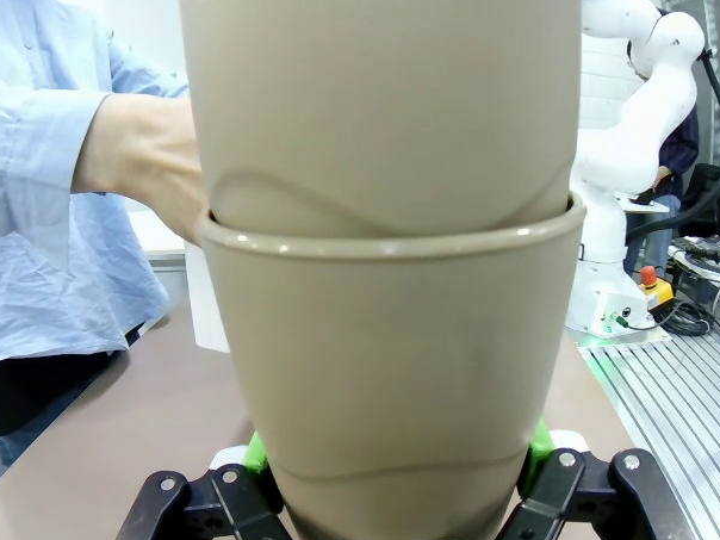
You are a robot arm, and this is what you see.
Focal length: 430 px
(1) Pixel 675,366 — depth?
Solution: 64.6 centimetres.
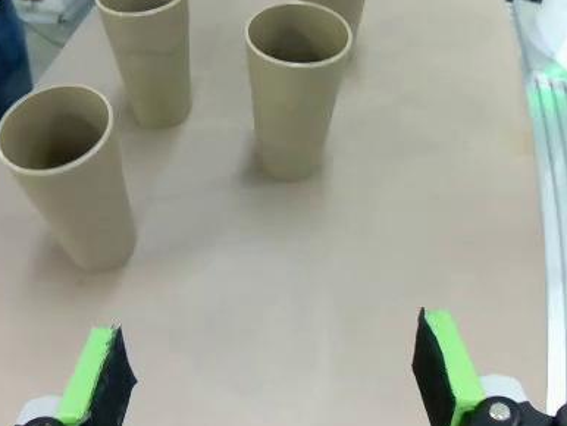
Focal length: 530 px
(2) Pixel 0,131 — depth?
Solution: 34.6 centimetres.
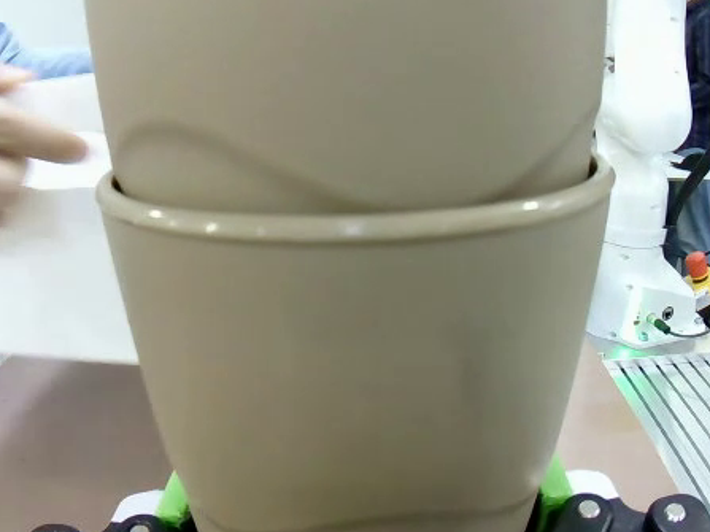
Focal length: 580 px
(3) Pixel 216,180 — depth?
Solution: 6.1 centimetres.
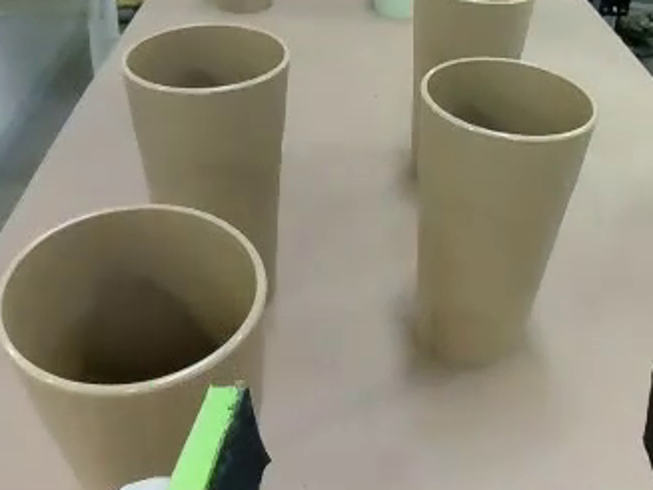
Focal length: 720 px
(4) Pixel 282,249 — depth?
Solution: 49.8 centimetres.
